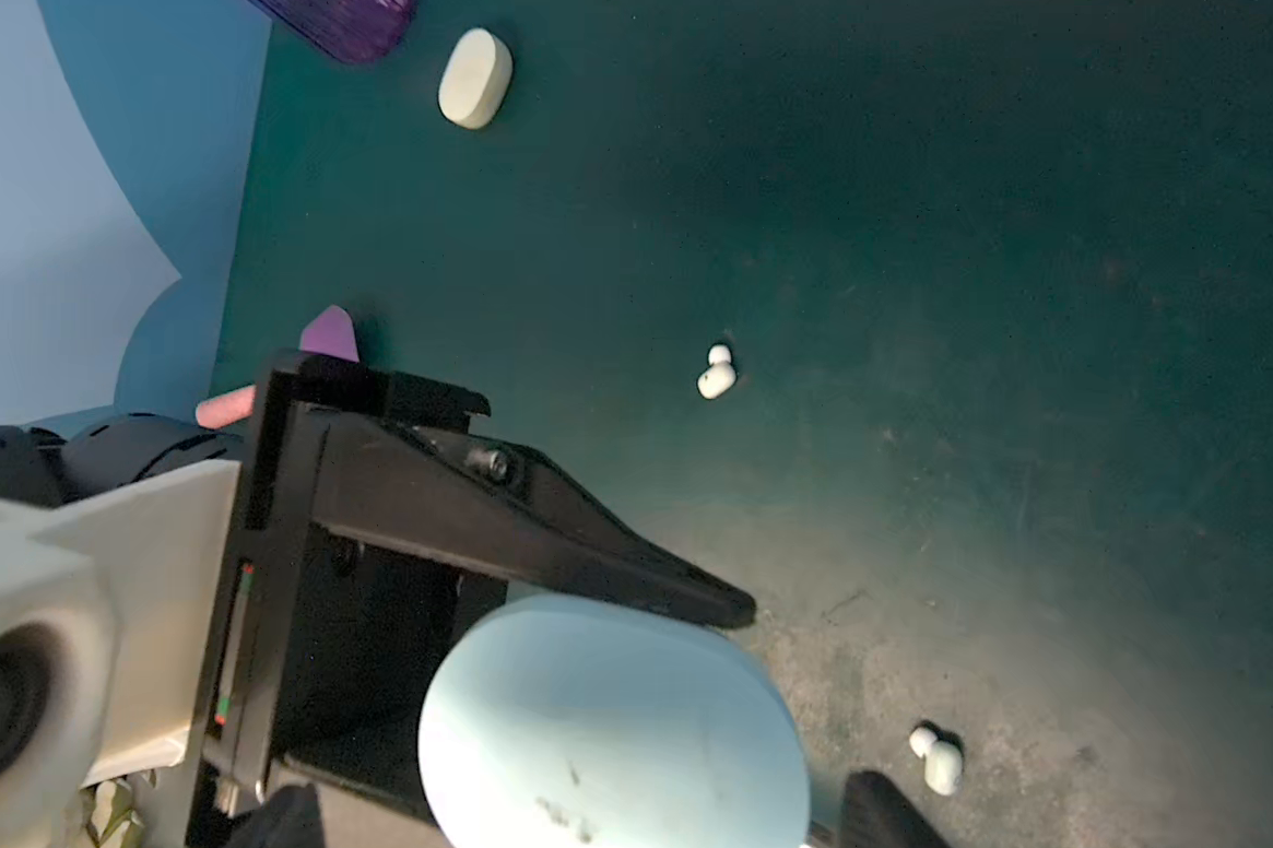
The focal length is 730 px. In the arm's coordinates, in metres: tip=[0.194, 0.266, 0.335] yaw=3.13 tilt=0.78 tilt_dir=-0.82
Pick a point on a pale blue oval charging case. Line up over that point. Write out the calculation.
Pale blue oval charging case: at (615, 770)
Where the gripper would land: (641, 794)
Error right in the picture ≈ -0.004 m
Error up in the picture ≈ 0.002 m
Picture right, in the arm's axes = (cos(yaw), sin(yaw)) = (cos(3.13), sin(3.13)) = (-1.000, 0.012)
Picture up, in the arm's axes = (-sin(yaw), cos(yaw)) = (-0.012, -1.000)
Move = error right · picture right + error up · picture up = -0.004 · (-1.000, 0.012) + 0.002 · (-0.012, -1.000) = (0.004, -0.002) m
Target = tip + move = (0.194, 0.266) + (0.004, -0.002) = (0.198, 0.264) m
Distance to move = √(0.004² + (-0.002)²) = 0.004 m
Lined up already (within 0.02 m)? 0.004 < 0.02, so yes
